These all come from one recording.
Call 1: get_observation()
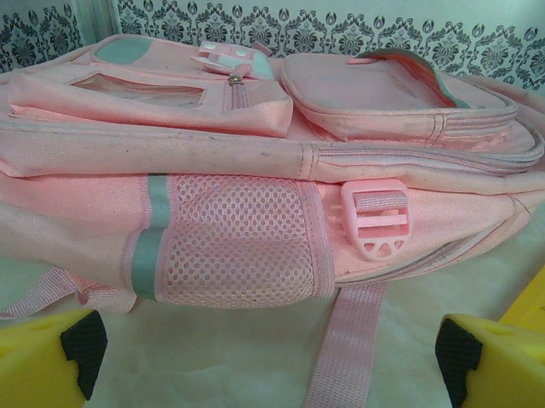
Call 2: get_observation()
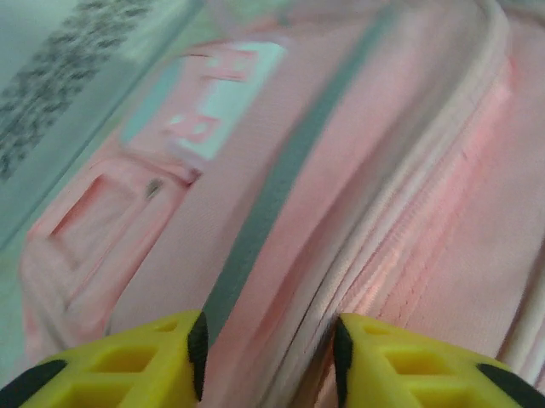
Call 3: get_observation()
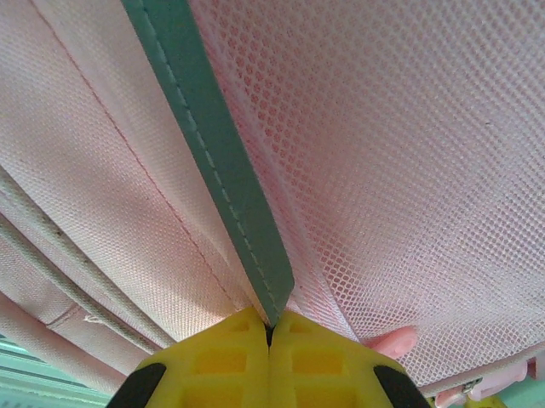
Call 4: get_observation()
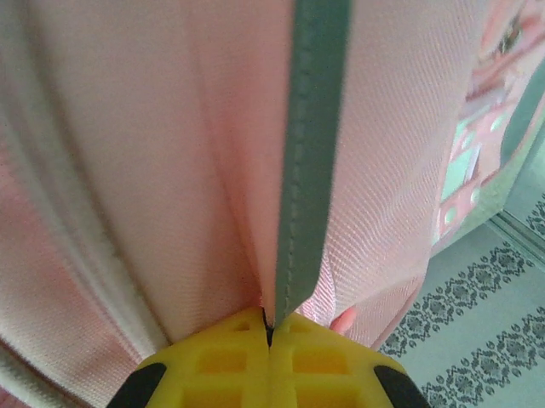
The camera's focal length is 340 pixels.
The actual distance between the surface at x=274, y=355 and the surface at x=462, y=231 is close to 27.6 inches.
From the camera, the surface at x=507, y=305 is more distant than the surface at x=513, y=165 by 5.0 inches.
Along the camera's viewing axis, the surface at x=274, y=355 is 2.6 inches out.
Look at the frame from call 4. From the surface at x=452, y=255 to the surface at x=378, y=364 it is 31.6 inches.
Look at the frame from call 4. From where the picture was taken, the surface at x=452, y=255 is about 29.7 inches away.
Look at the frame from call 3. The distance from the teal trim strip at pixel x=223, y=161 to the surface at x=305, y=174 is 1.1 inches.
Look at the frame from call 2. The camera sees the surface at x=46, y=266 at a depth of 9.7 inches.
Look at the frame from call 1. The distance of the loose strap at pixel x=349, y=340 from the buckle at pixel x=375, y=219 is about 2.7 inches.
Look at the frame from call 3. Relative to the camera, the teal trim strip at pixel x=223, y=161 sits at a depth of 3.1 inches.
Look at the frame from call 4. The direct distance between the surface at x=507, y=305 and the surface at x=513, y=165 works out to 12.1 inches.
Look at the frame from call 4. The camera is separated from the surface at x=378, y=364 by 2.5 inches.
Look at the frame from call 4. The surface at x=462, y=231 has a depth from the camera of 25.8 inches.
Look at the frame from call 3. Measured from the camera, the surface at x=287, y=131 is 3.5 inches away.
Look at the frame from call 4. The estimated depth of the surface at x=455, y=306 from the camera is 27.7 inches.
